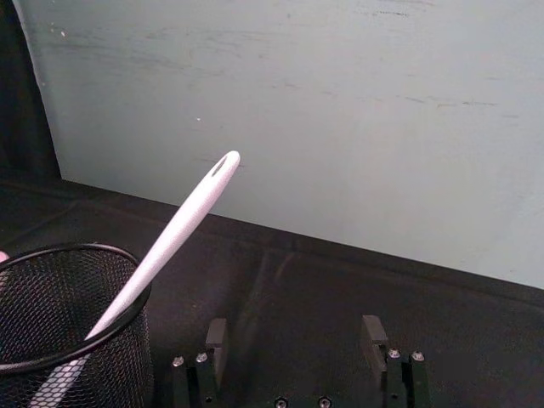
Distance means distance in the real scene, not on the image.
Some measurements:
distance from the spot at pixel [36, 217] to the spot at pixel [60, 165] is roughly 58cm
Looking through the camera, the spot at pixel [520, 337] is about 30cm away.
In camera coordinates, the spot at pixel [122, 111] has a depth of 77cm.
